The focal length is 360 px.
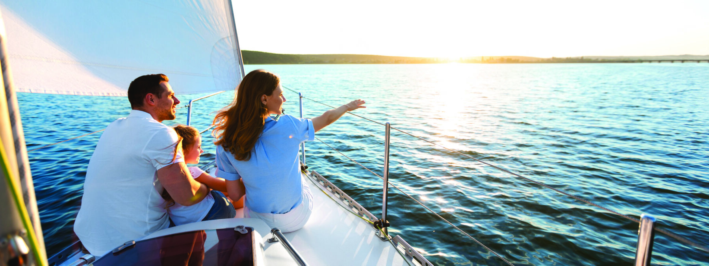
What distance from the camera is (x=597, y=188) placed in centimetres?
526

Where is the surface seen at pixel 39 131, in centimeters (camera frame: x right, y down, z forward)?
(-667, -4, 759)

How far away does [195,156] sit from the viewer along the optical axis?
6.56 ft

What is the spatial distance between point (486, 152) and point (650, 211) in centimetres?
280

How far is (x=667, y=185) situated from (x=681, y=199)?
1.92ft

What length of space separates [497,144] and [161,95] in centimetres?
727

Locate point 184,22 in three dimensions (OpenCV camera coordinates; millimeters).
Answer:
(-1229, -797, 2590)

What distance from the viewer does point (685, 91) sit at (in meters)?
21.4

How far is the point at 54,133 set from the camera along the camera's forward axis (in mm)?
7535

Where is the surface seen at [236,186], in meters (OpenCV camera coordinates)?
(-0.64, 0.29, 1.95)

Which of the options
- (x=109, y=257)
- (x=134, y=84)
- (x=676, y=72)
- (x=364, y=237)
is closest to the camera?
(x=109, y=257)

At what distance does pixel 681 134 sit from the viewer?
29.7 feet

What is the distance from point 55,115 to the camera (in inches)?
375

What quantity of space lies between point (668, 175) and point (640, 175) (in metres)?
0.49

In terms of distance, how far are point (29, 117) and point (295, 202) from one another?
1045 centimetres

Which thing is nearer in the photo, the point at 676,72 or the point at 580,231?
the point at 580,231

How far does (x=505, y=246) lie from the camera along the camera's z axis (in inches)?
143

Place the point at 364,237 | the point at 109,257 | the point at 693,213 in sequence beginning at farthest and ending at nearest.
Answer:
the point at 693,213 > the point at 364,237 > the point at 109,257

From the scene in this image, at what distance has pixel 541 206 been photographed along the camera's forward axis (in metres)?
4.62

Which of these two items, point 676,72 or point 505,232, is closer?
point 505,232

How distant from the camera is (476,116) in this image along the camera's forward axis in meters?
12.1

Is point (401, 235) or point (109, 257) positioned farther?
point (401, 235)

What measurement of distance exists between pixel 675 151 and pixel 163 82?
9.58 m
